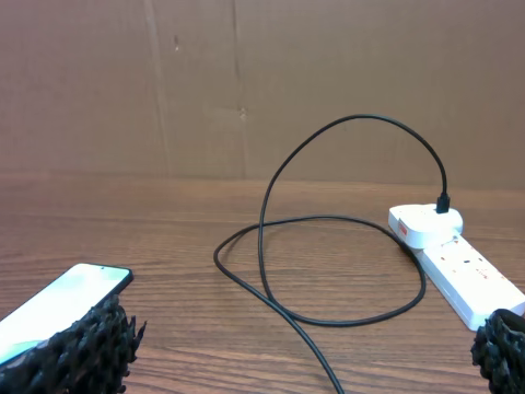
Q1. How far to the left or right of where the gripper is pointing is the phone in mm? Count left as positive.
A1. 251

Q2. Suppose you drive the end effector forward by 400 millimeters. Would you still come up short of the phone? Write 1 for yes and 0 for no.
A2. 0

